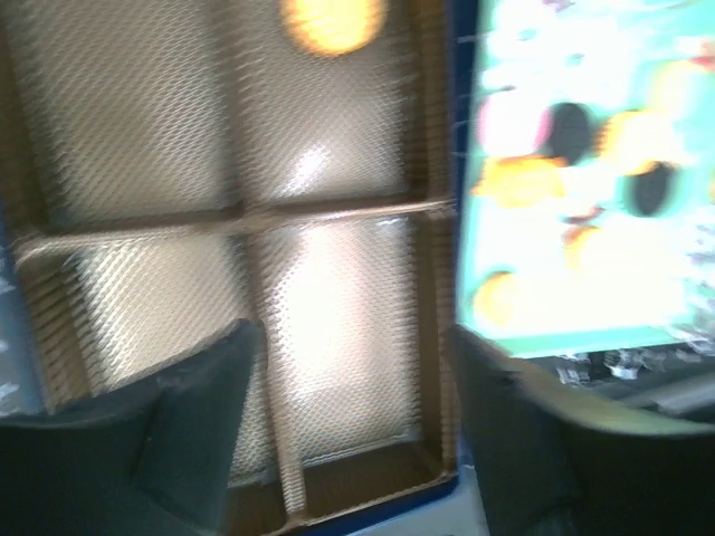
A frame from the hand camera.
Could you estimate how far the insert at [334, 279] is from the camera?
I'd estimate 27 cm.

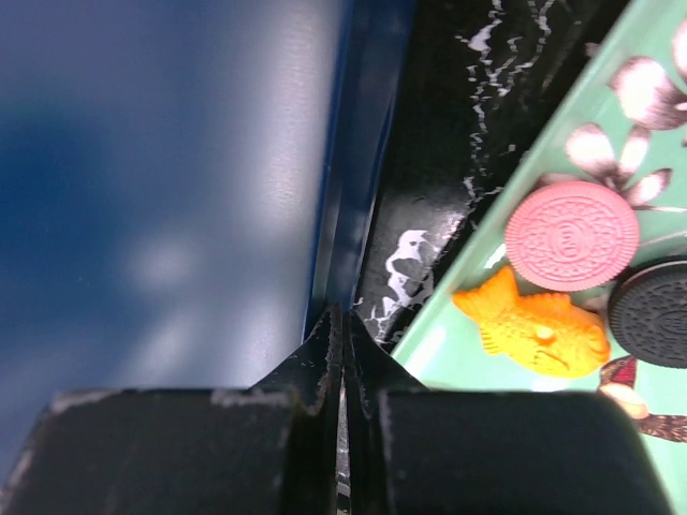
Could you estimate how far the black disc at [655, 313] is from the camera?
I'd estimate 15 cm.

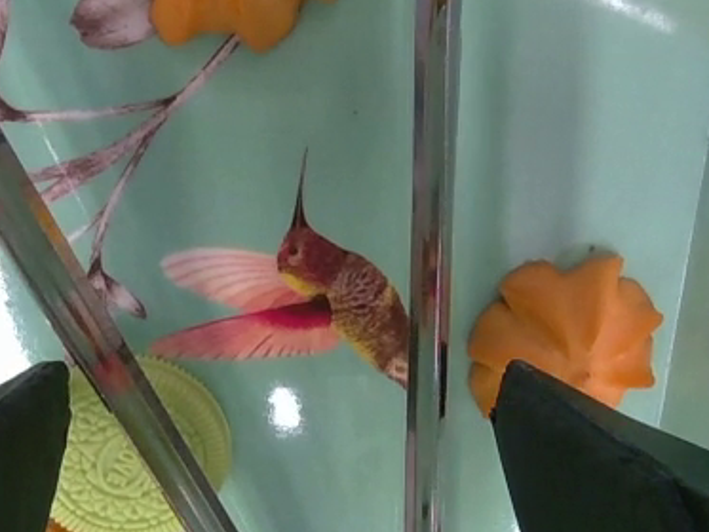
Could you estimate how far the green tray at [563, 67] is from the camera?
I'd estimate 15 cm.

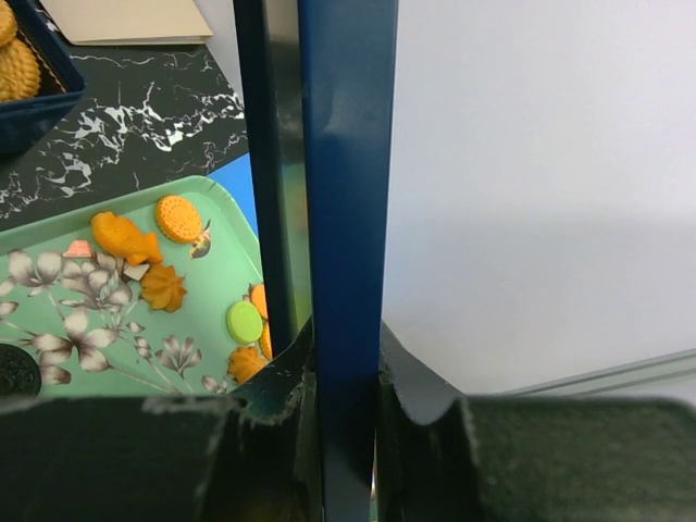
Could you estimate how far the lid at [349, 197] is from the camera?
I'd estimate 7 cm.

